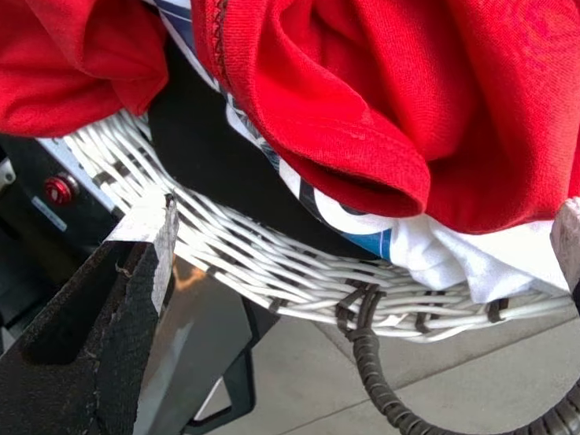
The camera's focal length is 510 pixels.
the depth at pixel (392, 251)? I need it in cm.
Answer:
Around 24.1 cm
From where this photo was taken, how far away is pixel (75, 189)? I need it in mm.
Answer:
Around 468 mm
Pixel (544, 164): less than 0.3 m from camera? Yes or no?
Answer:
Yes
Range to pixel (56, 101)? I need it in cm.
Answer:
Around 29.4 cm
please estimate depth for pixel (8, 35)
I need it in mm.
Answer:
Around 258 mm
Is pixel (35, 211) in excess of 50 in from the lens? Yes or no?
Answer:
No
